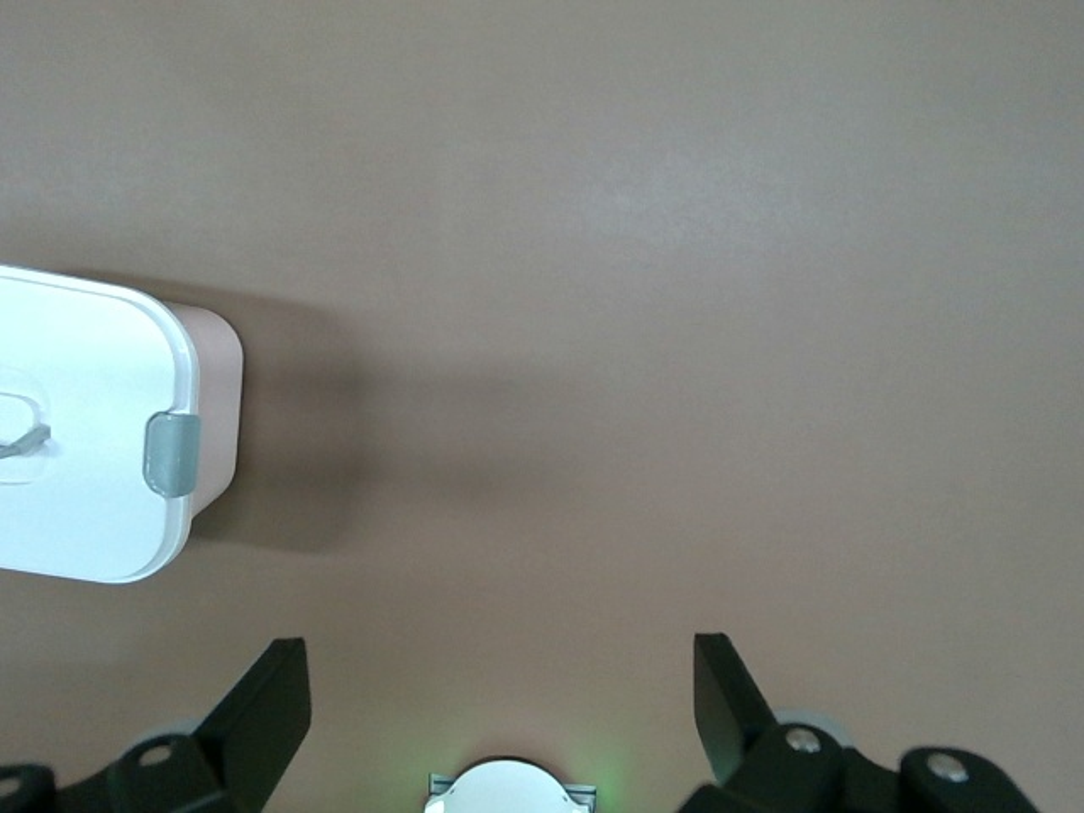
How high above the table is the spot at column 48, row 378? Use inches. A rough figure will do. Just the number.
6

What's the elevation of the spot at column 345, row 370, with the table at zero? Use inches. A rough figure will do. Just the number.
0

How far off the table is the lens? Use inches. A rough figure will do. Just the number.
25

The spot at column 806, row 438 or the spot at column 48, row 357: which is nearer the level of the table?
spot at column 806, row 438

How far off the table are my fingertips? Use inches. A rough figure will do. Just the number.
19

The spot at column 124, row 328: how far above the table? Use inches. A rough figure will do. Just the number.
6

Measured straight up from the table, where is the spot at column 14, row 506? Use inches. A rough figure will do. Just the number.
6

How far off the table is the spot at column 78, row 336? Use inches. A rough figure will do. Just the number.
6

